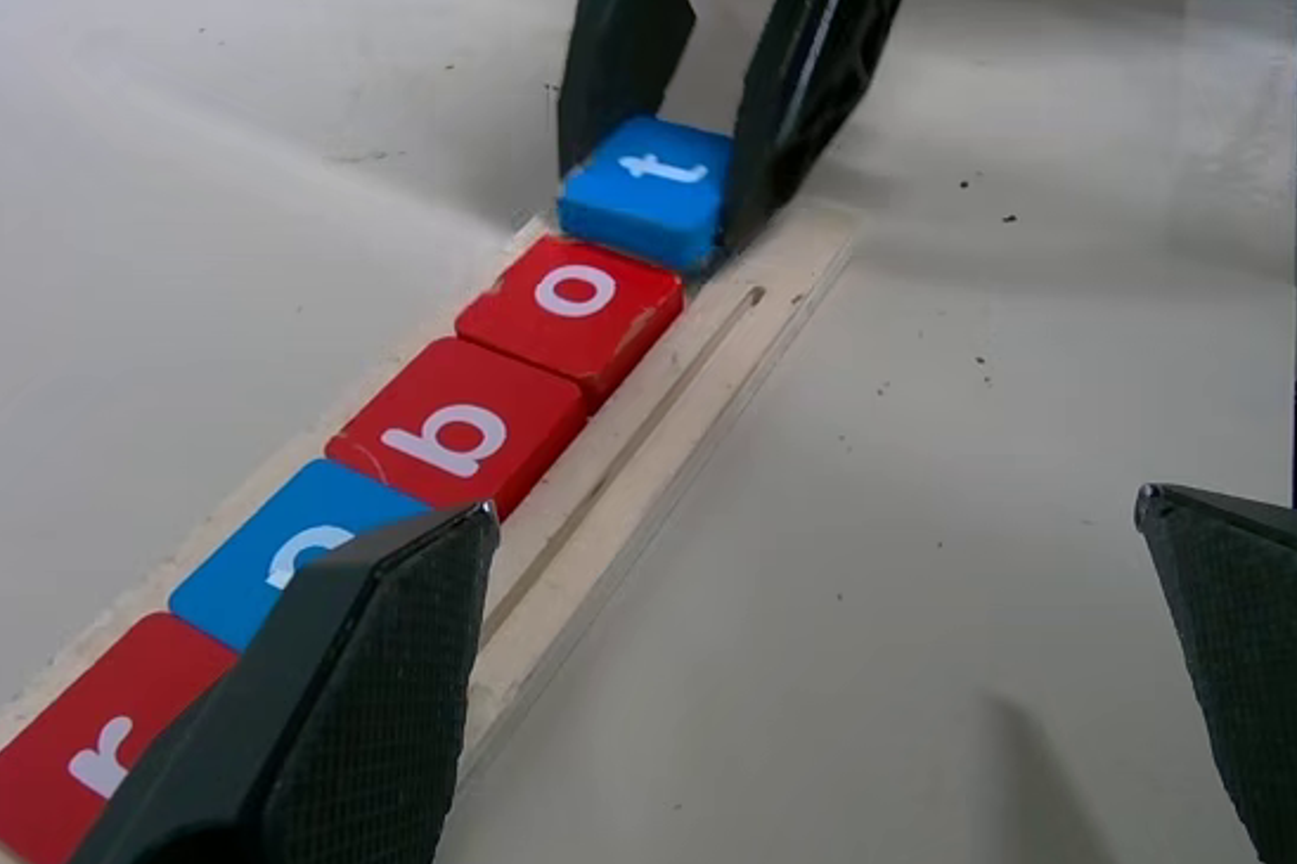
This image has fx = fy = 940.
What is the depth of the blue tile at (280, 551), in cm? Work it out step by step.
Real size ≈ 3.0 cm
Opposite edges: (187, 622), (372, 483)
Size in pixels = √((372 − 187)² + (622 − 483)²) = 231 px
Distance = focal length × real size ÷ size in pixels = 940 × 3.0 ÷ 231 = 12.2 cm
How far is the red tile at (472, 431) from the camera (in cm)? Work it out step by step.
Real size ≈ 2.9 cm
Opposite edges: (383, 390), (549, 466)
Size in pixels = √((549 − 383)² + (466 − 390)²) = 183 px
Distance = focal length × real size ÷ size in pixels = 940 × 2.9 ÷ 183 = 14.9 cm
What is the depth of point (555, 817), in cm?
11.8
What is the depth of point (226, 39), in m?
0.249
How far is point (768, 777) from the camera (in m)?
0.122
